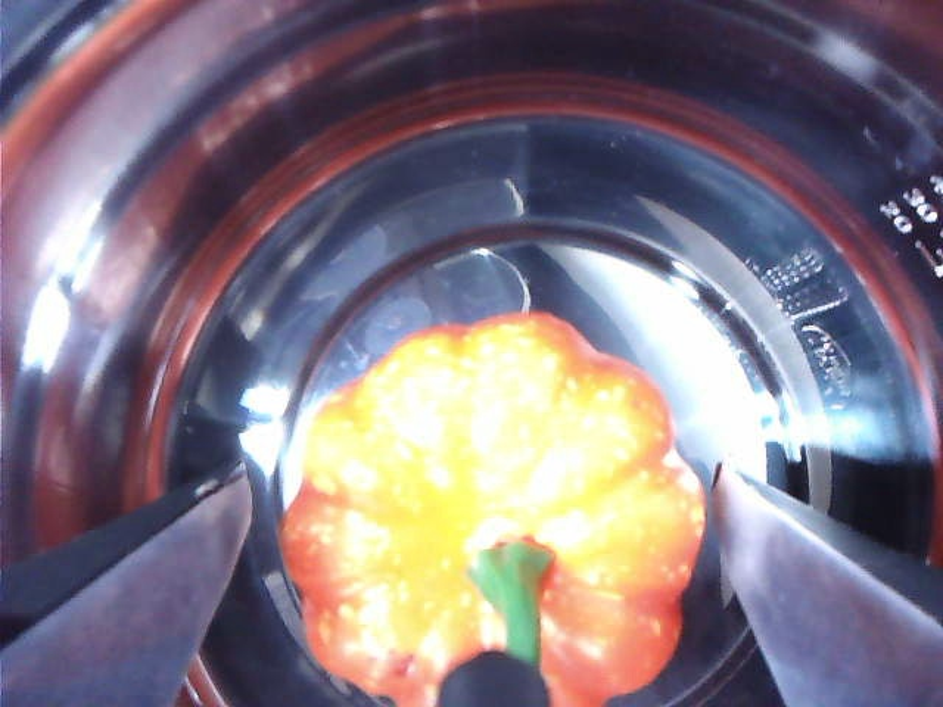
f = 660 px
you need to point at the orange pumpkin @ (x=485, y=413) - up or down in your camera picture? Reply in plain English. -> To point right at the orange pumpkin, the image-frame shift for the gripper is up.
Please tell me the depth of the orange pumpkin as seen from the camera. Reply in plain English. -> From the viewpoint of this photo, the orange pumpkin is 4 inches away.
